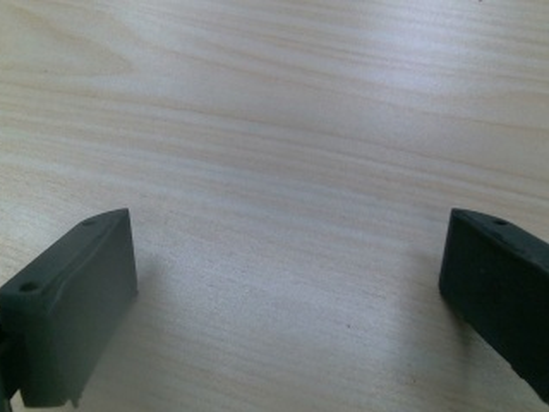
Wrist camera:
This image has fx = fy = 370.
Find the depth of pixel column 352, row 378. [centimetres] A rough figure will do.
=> 9
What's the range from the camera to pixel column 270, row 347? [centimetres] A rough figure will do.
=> 10
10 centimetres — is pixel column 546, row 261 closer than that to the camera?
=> Yes.
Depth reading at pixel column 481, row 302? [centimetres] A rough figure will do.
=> 8
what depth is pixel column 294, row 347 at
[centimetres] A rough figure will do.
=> 10
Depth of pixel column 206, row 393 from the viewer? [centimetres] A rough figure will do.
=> 9
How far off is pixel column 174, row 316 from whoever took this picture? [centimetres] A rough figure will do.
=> 10
